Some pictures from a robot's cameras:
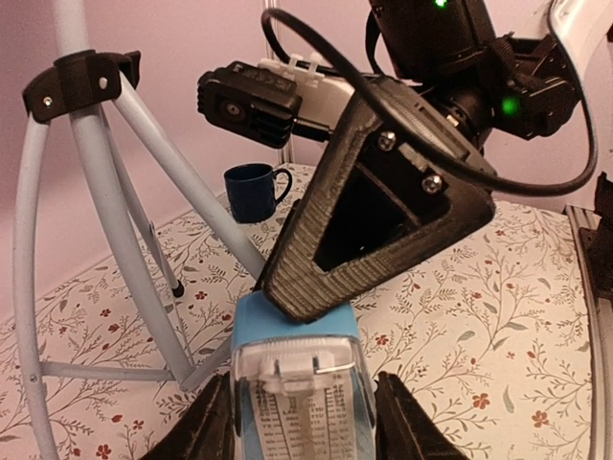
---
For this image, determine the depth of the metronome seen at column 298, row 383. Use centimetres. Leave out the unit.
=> 8.1
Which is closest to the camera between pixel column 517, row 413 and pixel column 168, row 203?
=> pixel column 517, row 413
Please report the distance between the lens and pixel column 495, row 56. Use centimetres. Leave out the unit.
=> 15.3
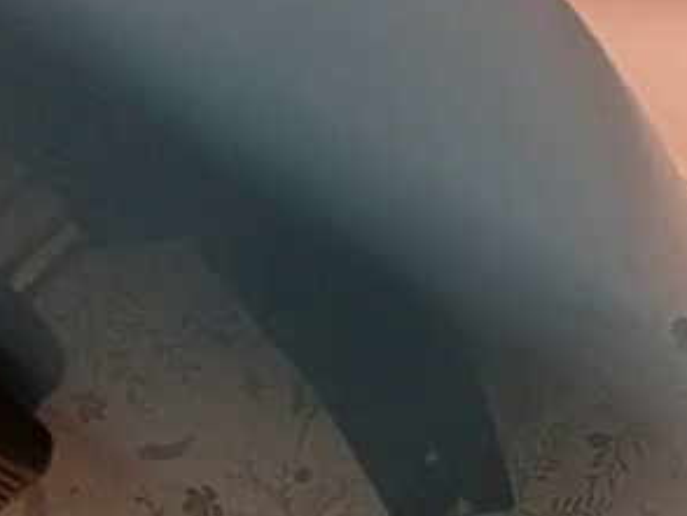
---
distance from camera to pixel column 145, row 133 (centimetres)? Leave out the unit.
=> 4.9
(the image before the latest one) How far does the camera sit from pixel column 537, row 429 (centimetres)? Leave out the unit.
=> 19.7
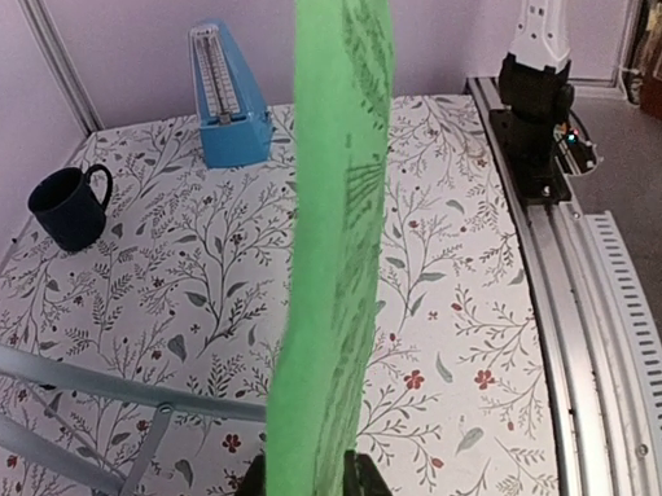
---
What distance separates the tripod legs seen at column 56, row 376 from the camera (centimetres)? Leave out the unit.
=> 18.2
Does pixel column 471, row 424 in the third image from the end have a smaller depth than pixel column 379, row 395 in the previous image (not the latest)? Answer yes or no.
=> no
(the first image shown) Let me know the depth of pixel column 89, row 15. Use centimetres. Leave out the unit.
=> 39.0
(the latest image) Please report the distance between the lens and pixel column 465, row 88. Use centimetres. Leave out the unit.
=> 71.2
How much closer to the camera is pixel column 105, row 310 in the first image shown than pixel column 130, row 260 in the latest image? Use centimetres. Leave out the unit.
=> 12.6
